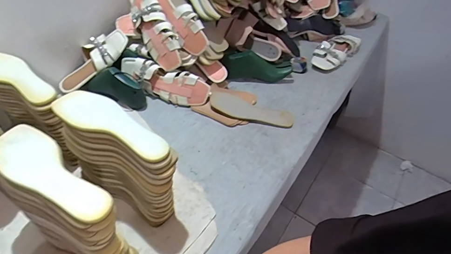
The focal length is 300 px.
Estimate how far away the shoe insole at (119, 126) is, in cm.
53.8
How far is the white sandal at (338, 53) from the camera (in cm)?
109.1
